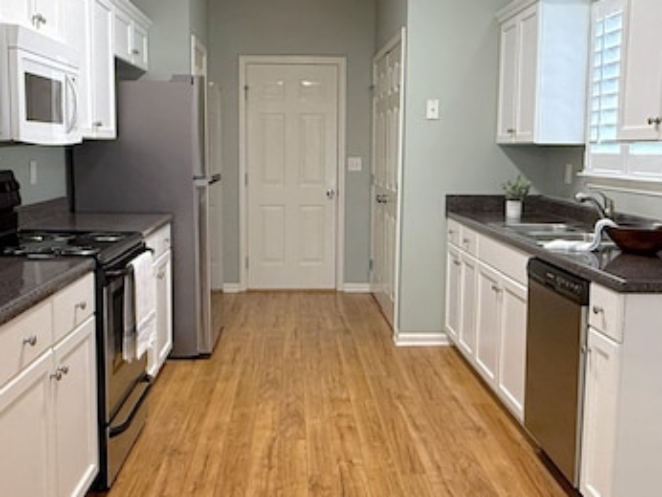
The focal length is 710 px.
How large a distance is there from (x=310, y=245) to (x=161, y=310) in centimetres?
276

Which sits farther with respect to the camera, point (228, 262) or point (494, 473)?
point (228, 262)

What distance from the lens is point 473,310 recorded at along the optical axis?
13.3 ft

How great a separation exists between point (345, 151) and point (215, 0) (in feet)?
5.79

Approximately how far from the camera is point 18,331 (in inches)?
74.1

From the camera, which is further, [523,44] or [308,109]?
[308,109]

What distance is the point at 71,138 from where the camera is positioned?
3104mm

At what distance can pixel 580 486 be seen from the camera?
101 inches

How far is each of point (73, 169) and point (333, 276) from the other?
2992 millimetres

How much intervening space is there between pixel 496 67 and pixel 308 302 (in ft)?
8.57

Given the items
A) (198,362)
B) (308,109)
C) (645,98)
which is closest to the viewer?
(645,98)

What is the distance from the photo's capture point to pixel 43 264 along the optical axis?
2.43 metres

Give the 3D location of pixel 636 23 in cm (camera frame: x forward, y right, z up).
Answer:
(273, 119, 87)

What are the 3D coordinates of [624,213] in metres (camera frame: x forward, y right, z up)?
(3.53, 1.47, 0.18)

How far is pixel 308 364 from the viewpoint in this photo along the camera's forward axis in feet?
14.4

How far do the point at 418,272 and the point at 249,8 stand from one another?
3061 millimetres

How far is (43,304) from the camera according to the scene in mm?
2073

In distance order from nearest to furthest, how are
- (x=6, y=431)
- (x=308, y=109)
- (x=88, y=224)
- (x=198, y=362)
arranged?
1. (x=6, y=431)
2. (x=88, y=224)
3. (x=198, y=362)
4. (x=308, y=109)

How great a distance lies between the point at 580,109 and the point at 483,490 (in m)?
2.21

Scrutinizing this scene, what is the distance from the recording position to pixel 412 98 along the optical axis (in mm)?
4552

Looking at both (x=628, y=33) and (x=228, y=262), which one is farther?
(x=228, y=262)

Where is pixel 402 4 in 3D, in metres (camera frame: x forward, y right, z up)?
(4.69, 0.48, 1.63)

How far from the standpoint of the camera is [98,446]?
8.72ft
